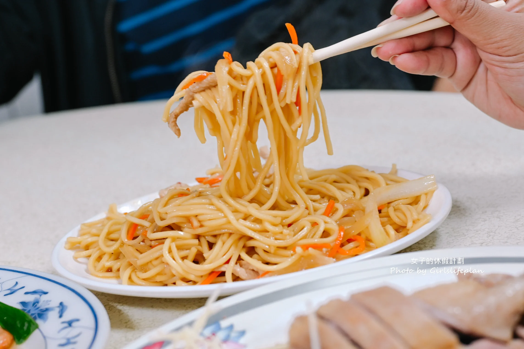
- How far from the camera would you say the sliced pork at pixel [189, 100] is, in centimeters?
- About 45.9 centimeters.
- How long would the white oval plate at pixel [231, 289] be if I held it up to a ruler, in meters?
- It's about 0.235 meters long.
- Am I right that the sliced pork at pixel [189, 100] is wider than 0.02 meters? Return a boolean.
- False
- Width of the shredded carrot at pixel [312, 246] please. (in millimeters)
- 4 millimeters, roughly.
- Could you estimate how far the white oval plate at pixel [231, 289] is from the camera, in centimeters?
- Somewhere near 37.7 centimeters.
